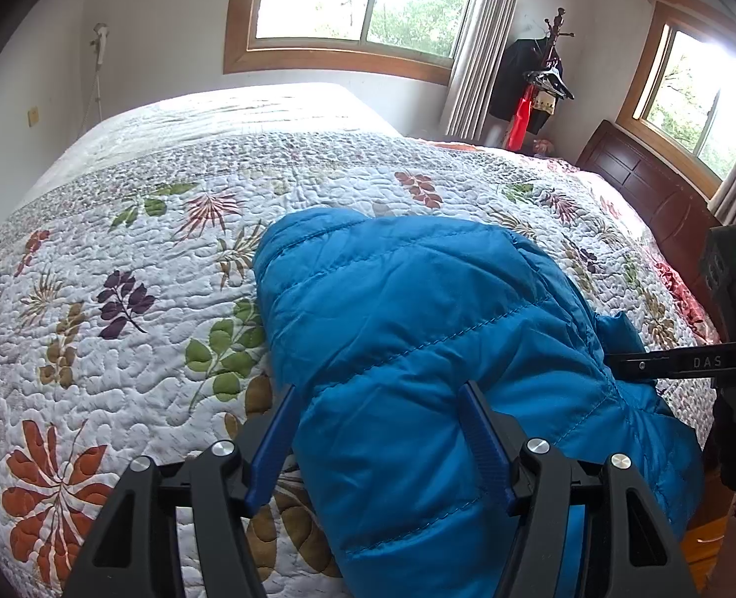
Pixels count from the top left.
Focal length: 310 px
the surface at column 586, row 429-to-surface at column 618, row 307 depth gap - 9.3 in
farther from viewpoint the surface at column 455, row 258 vs the surface at column 410, row 392 - The surface at column 455, row 258
the surface at column 448, row 210 z-depth - 14.7 in
the surface at column 338, row 353 camera depth - 5.3 in
the surface at column 355, row 73 distance to camera - 58.9 in
the surface at column 586, row 429 ↔ the surface at column 455, row 258 distance - 4.4 in
